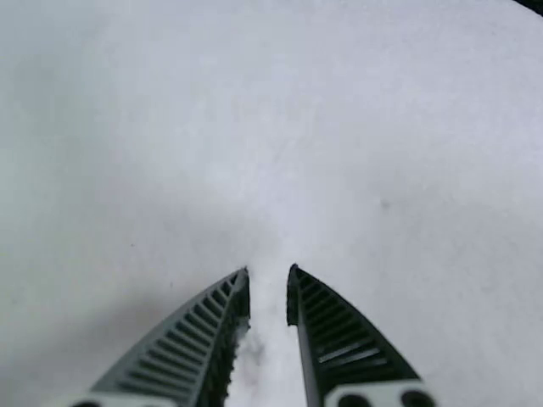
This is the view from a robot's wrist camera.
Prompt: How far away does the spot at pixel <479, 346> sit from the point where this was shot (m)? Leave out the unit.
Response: 0.164

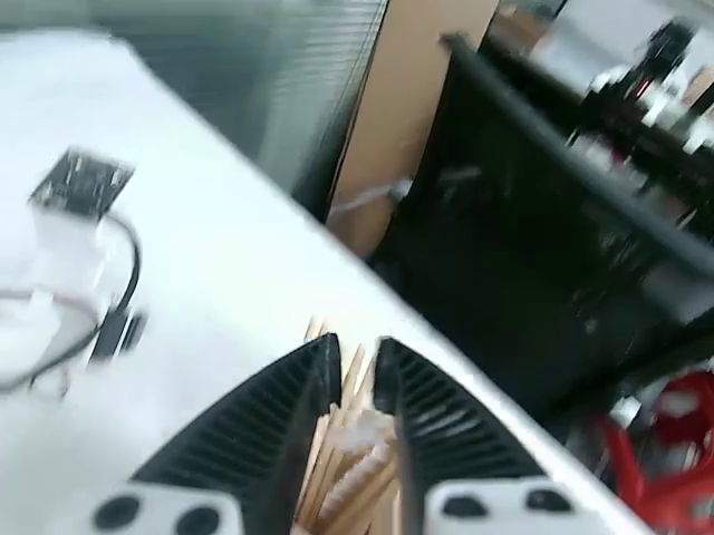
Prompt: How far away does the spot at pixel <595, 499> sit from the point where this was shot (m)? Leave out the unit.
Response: 0.438

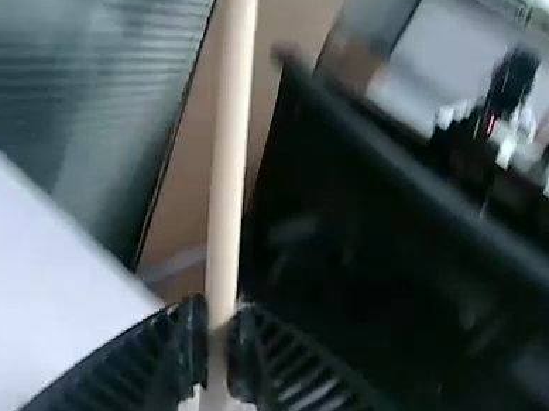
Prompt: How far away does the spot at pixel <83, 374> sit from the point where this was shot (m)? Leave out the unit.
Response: 0.101

